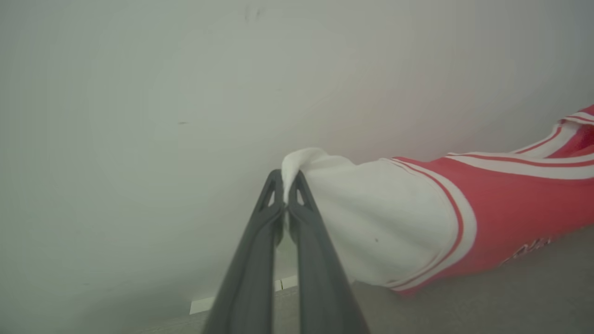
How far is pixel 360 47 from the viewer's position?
0.25 m

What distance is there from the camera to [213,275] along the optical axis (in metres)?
0.40

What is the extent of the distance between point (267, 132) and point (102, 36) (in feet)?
0.63

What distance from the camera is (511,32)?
0.850ft

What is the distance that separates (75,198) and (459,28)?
53.2 centimetres

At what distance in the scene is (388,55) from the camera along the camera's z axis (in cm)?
25.7

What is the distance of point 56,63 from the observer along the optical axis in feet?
0.72

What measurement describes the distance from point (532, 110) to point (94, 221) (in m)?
0.66

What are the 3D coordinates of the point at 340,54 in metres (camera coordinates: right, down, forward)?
(0.048, -0.117, 0.251)

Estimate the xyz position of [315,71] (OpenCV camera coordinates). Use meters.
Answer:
(0.020, -0.100, 0.256)

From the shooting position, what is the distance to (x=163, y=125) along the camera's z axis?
26.4 centimetres

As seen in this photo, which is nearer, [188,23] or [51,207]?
[188,23]

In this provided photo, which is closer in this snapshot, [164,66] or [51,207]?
[164,66]

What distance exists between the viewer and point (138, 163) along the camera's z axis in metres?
0.28

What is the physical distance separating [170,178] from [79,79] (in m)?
0.14

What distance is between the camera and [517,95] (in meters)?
0.30

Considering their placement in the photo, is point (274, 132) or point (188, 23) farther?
point (274, 132)

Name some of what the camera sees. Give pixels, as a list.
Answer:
- garment (417, 218)
- red jersey T-shirt (501, 203)
